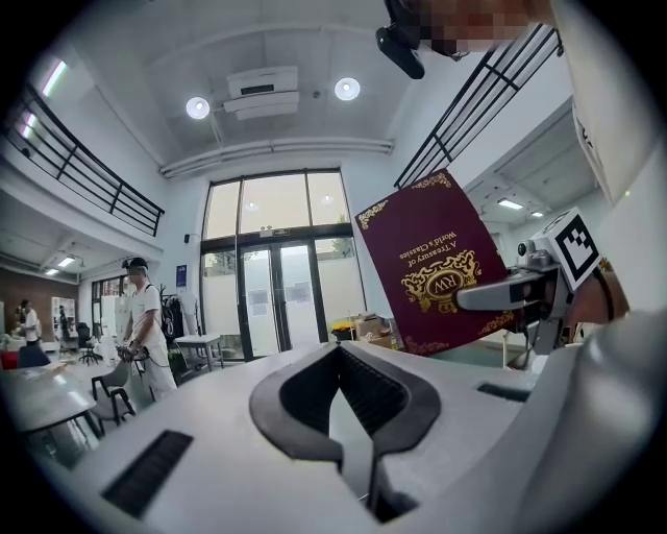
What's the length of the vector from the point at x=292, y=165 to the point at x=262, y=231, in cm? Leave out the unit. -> 196.5
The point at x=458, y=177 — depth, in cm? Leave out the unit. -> 186.5
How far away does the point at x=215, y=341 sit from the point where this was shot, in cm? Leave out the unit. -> 199.7
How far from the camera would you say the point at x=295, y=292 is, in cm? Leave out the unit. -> 323.7
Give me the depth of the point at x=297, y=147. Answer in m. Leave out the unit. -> 3.352
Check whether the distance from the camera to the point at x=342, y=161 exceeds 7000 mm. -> no
